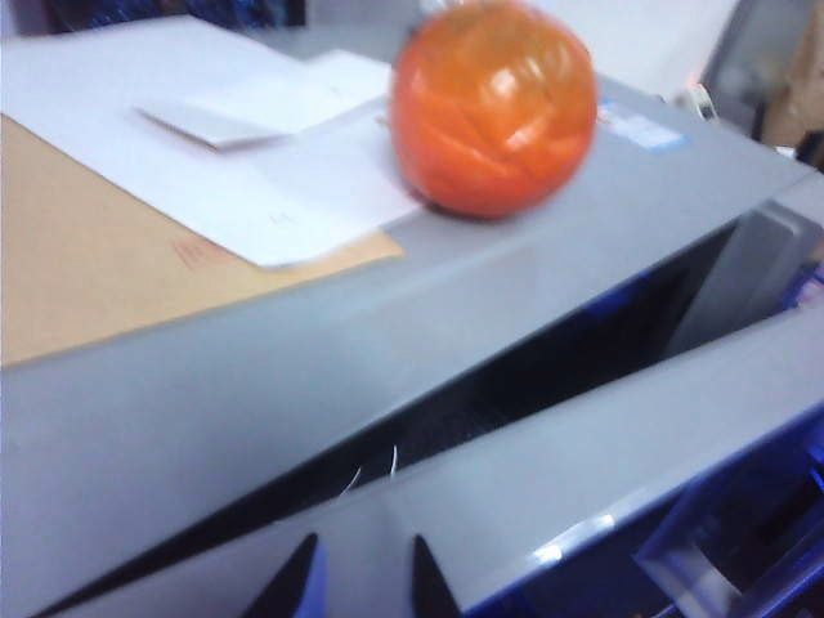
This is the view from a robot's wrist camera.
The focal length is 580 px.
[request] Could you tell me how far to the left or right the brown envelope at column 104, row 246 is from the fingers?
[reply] Left 8.5 centimetres
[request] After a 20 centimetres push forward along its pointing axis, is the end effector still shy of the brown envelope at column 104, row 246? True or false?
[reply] False
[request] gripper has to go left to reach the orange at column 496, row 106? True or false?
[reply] False
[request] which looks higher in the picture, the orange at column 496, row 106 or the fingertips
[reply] The orange at column 496, row 106
